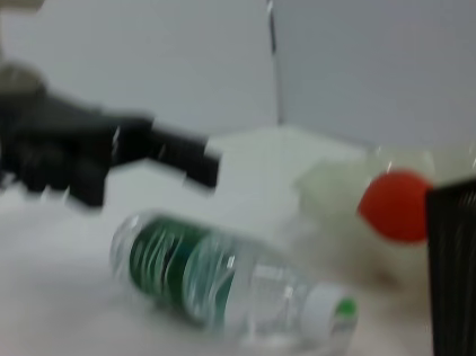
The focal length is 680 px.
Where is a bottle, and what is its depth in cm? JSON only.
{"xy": [221, 278], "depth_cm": 40.8}
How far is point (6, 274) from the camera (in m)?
0.559
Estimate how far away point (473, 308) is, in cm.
31.5
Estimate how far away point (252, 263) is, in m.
0.407
